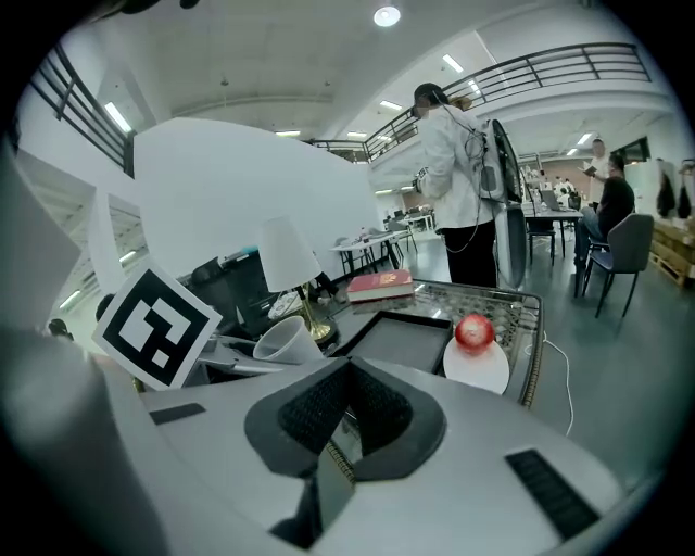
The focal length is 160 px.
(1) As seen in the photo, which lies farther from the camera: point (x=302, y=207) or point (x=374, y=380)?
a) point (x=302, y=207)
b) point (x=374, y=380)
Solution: a
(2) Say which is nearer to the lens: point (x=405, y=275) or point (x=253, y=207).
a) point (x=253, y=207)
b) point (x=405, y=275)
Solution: b
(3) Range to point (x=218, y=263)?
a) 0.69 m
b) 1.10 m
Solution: b
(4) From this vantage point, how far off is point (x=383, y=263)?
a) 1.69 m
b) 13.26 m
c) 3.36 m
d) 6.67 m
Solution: c
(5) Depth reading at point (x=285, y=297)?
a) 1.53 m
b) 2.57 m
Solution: a
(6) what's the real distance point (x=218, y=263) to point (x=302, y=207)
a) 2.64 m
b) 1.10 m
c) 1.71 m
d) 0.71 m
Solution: c
